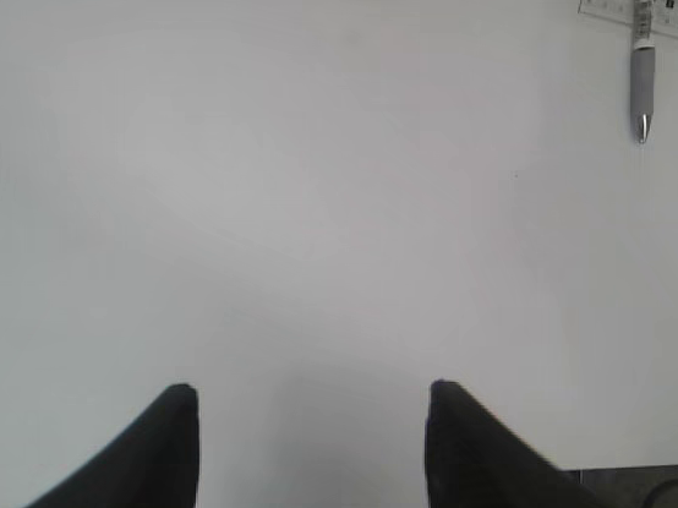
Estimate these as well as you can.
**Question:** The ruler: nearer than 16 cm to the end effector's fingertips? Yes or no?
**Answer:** No

